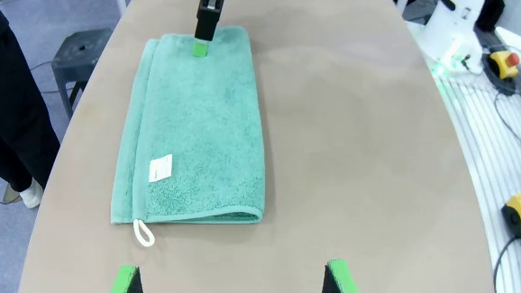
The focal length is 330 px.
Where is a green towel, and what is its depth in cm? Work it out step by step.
Pixel: (198, 132)
Opposite edges: (125, 126), (262, 125)
Size in pixels = sqrt((262 - 125)^2 + (126 - 125)^2) = 137 px
Physical size: about 18.6 cm
Distance from the camera = focal length * physical size / size in pixels = 330 * 18.6 / 137 = 44.8 cm
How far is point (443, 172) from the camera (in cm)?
39.9
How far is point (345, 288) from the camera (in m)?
0.111
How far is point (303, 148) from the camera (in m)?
0.414
